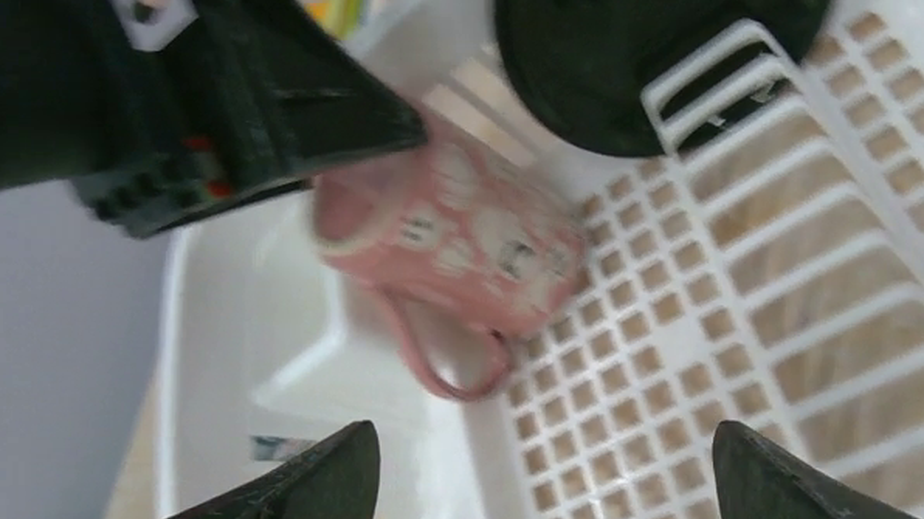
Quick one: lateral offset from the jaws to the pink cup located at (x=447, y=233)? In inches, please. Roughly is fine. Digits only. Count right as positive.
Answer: -2
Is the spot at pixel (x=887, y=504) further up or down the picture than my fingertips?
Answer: down
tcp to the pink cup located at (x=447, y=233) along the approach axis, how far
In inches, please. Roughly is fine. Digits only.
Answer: 5
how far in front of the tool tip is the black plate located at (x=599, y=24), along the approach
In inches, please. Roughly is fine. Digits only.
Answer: 8
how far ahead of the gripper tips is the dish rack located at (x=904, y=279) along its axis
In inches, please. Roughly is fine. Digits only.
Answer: 5
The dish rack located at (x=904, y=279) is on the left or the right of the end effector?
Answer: right
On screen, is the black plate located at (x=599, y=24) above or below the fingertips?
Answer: above
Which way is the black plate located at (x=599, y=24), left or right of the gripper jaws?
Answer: right
